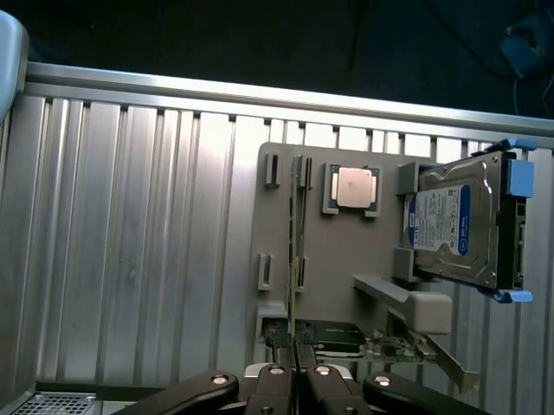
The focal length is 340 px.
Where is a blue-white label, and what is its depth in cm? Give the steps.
Position in the image: (437, 213)
Endpoints: (438, 189), (438, 249)
Size in the image = 249 - 189 = 60 px
Physical size ≈ 5.6 cm
Distance = focal length * physical size / size in the image = 340 * 5.6 / 60 = 31.7 cm
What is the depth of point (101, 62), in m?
1.205
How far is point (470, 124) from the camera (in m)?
0.414
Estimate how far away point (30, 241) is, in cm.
35.9
